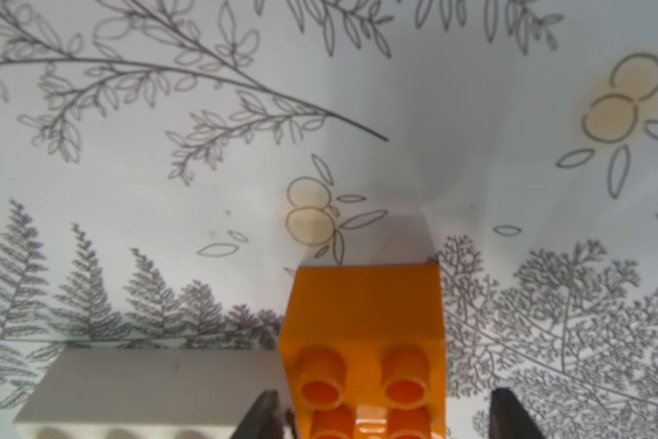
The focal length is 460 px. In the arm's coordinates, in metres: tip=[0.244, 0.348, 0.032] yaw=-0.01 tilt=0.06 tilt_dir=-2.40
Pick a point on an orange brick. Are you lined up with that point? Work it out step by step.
Orange brick: at (365, 378)
Spot straight below the gripper: (382, 414)
Offset right in the picture ≈ -0.003 m
Offset up in the picture ≈ 0.012 m
Picture right, in the arm's axes = (cos(yaw), sin(yaw)) = (cos(-0.01), sin(-0.01)) = (1.000, -0.010)
Picture up, in the arm's axes = (-sin(yaw), cos(yaw)) = (0.010, 1.000)
Move = offset right · picture right + offset up · picture up = -0.003 · (1.000, -0.010) + 0.012 · (0.010, 1.000) = (-0.003, 0.012) m
New position = tip + move = (0.244, 0.348) + (-0.003, 0.012) = (0.241, 0.360) m
Length of the move = √((-0.003)² + 0.012²) = 0.012 m
Lined up (within 0.02 m)? 0.012 < 0.02, so yes
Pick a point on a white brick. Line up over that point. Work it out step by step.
White brick: at (149, 414)
Spot straight below the gripper: (382, 414)
Offset right in the picture ≈ -0.052 m
Offset up in the picture ≈ -0.008 m
Picture right, in the arm's axes = (cos(yaw), sin(yaw)) = (cos(-0.01), sin(-0.01)) = (1.000, -0.010)
Picture up, in the arm's axes = (-sin(yaw), cos(yaw)) = (0.010, 1.000)
Move = offset right · picture right + offset up · picture up = -0.052 · (1.000, -0.010) + (-0.008) · (0.010, 1.000) = (-0.052, -0.007) m
New position = tip + move = (0.244, 0.348) + (-0.052, -0.007) = (0.192, 0.341) m
Length of the move = √((-0.052)² + (-0.007)²) = 0.052 m
Lined up before moving (within 0.02 m)? 0.052 ≥ 0.02, so no
